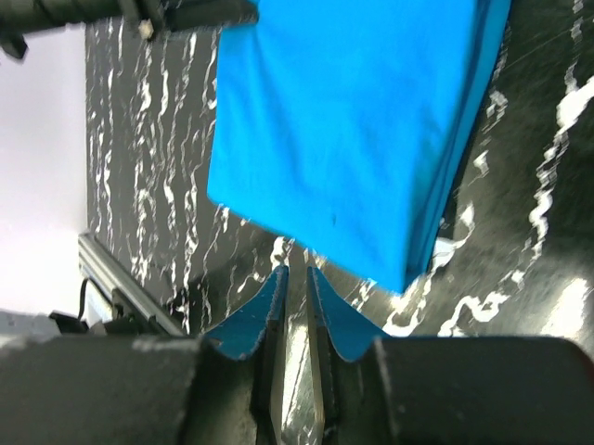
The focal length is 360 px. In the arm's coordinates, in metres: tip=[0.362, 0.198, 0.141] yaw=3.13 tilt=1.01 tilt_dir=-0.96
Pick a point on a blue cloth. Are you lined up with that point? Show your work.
Blue cloth: at (349, 99)
Where the gripper would land if it went straight down: (407, 244)
Offset right in the picture ~ -0.046 m
Offset up in the picture ~ 0.093 m
Picture right, in the arm's axes = (cos(yaw), sin(yaw)) = (cos(3.13), sin(3.13)) = (-1.000, 0.012)
Picture up, in the arm's axes = (-sin(yaw), cos(yaw)) = (-0.012, -1.000)
Move = offset right * picture right + offset up * picture up = -0.046 * (-1.000, 0.012) + 0.093 * (-0.012, -1.000) = (0.045, -0.094) m
Goal = tip + move = (0.362, 0.198) + (0.045, -0.094) = (0.407, 0.104) m
Distance to move = sqrt(0.045**2 + (-0.094)**2) = 0.104 m
Lined up (within 0.02 m)? 0.104 >= 0.02, so no
